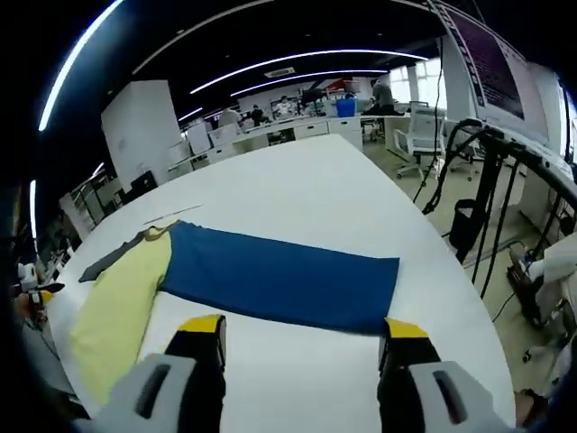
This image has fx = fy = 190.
**Estimate the real-world distance between the point at x=364, y=247 and the point at x=304, y=272. Round it.**
7 cm.

**From the viewpoint of this shot, is the point at x=364, y=247 under 10 cm away?**
Nope.

**Calculate the distance from the point at x=259, y=163 to the point at x=274, y=137. Round it.**
423 cm.

**Depth to the point at x=257, y=280, please. Round it.**
20 cm.

**Say which is more distant from the camera: the point at x=149, y=149 or the point at x=304, y=272.**
The point at x=149, y=149.

**From this vantage point, how far off is the point at x=262, y=88? Round it.**
466 cm.

